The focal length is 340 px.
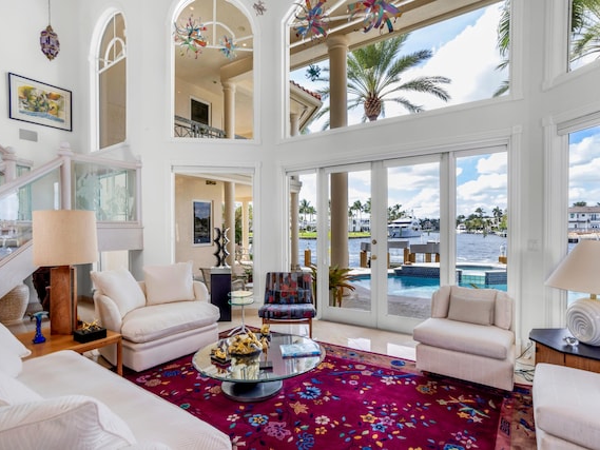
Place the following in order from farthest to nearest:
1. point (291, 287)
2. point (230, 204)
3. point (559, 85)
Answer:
point (230, 204)
point (291, 287)
point (559, 85)

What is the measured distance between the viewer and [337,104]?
208 inches

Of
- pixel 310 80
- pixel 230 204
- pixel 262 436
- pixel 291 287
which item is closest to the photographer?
pixel 262 436

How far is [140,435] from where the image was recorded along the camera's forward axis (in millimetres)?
1466

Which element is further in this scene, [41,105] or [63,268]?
[41,105]

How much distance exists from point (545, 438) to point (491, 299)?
1.60m

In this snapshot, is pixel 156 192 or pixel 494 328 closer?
pixel 494 328

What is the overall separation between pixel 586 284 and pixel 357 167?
118 inches

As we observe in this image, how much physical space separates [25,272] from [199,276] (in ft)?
15.4

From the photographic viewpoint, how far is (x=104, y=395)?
1.85 meters

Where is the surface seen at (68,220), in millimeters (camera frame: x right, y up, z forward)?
(-1821, 34, 2663)

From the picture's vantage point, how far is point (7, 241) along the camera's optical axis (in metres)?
3.72

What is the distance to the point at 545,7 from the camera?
3565 millimetres

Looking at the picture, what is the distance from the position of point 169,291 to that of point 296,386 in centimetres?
192

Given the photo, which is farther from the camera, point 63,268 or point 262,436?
point 63,268

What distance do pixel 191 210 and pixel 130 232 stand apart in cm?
334

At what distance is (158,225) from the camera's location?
17.4 feet

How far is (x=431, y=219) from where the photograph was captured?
4.40m

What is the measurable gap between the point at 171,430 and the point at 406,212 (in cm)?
379

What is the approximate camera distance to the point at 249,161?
18.3ft

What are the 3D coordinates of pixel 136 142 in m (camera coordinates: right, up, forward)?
(-2.60, 1.31, 5.40)

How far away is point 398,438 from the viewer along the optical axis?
7.30ft

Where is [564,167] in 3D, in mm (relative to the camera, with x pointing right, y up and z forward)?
(2701, 594, 3522)
